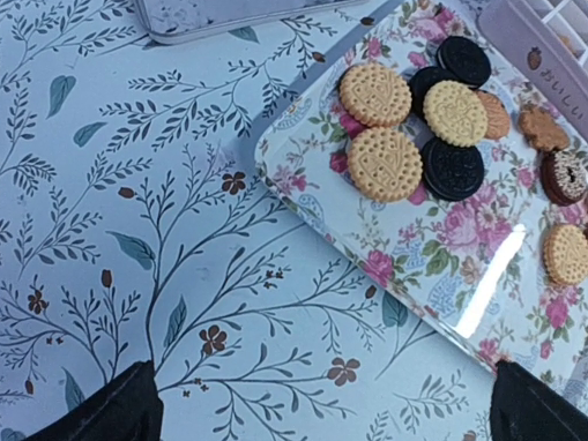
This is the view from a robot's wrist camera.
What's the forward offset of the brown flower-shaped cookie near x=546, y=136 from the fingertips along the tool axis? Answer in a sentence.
Measured along the approach axis, the fingertips are short of the brown flower-shaped cookie near x=546, y=136 by 21.0 cm.
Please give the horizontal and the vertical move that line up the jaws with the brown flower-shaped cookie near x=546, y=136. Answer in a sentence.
Centering the claw on the brown flower-shaped cookie near x=546, y=136 means moving it 17.8 cm to the right and 0.6 cm up.
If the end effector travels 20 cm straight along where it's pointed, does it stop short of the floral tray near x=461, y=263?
Nope
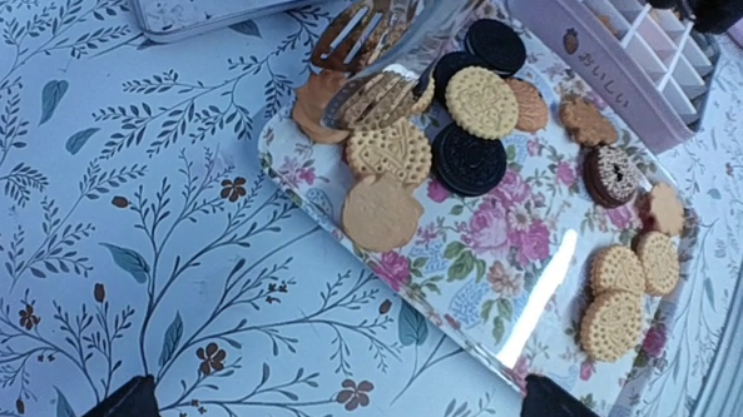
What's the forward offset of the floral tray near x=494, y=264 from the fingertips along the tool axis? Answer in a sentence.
Measured along the approach axis, the fingertips are short of the floral tray near x=494, y=264 by 13.2 cm.
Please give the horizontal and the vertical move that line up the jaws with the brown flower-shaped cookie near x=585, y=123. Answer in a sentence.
Centering the claw on the brown flower-shaped cookie near x=585, y=123 means moving it 17.4 cm to the right and 1.5 cm up.
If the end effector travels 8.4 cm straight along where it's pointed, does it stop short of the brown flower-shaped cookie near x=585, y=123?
Yep
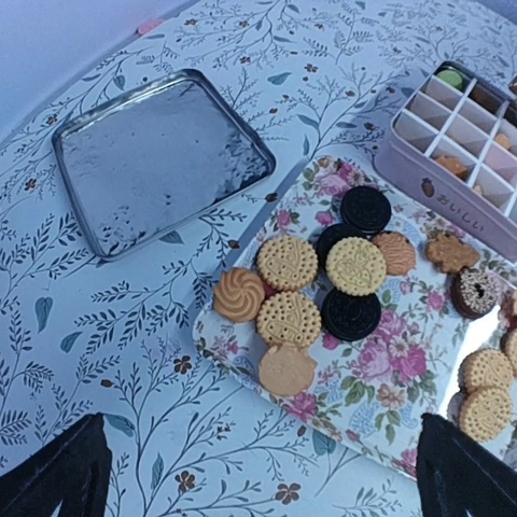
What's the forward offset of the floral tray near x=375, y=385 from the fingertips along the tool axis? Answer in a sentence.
Measured along the approach axis, the fingertips are short of the floral tray near x=375, y=385 by 13.1 cm.
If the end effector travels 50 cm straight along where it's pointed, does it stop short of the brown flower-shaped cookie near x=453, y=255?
Nope
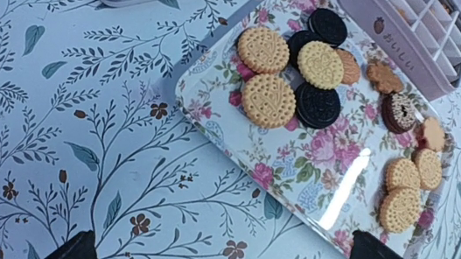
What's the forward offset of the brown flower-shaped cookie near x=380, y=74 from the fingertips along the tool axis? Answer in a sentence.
Measured along the approach axis, the fingertips are short of the brown flower-shaped cookie near x=380, y=74 by 21.8 cm.
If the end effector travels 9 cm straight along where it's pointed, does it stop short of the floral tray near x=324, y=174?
Yep
